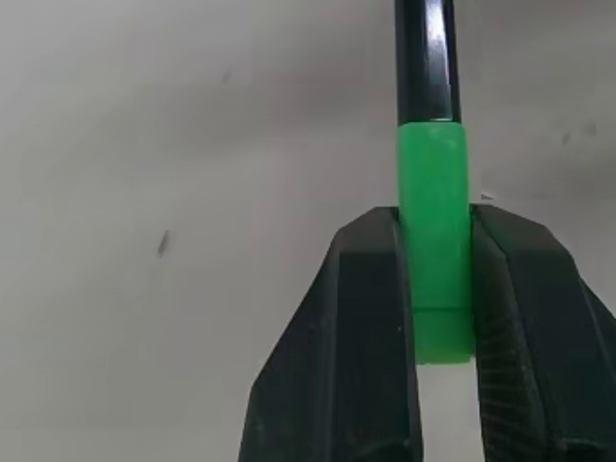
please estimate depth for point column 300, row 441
I'd say 6.2 cm.
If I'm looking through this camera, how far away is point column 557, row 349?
Somewhere near 6.6 cm.
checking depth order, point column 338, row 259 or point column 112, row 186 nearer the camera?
Point column 338, row 259, by the look of it.
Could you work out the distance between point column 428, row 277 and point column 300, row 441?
Looks like 3.5 cm.
